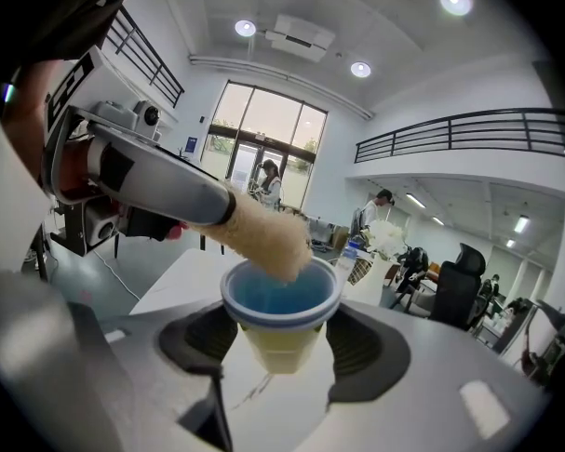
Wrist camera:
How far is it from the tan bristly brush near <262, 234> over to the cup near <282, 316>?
about 4.3cm
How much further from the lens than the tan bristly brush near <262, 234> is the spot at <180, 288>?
about 21.8cm
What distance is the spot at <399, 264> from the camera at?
about 245.3cm
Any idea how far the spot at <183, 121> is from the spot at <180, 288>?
about 514.3cm
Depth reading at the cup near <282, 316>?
about 5.1cm
